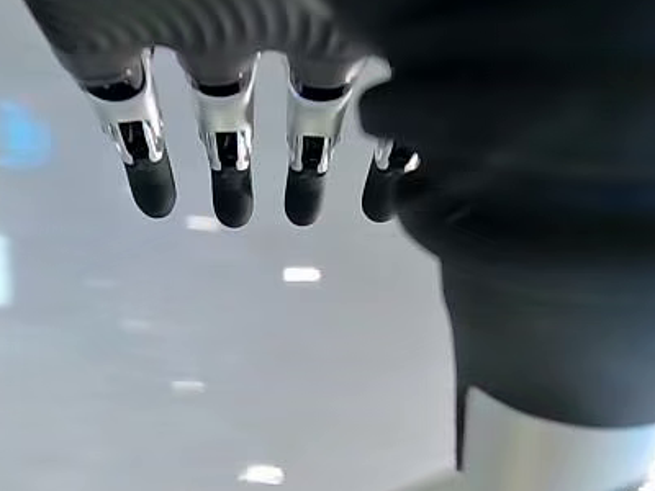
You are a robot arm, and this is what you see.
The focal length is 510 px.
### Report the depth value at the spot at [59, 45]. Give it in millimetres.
approximately 94mm

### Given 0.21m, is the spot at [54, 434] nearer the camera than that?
nope

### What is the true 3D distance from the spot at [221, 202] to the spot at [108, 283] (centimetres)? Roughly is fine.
approximately 38cm

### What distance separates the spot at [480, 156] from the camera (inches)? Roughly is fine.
approximately 3in

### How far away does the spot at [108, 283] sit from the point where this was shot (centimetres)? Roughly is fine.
approximately 52cm

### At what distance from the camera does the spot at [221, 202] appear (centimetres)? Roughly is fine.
approximately 19cm

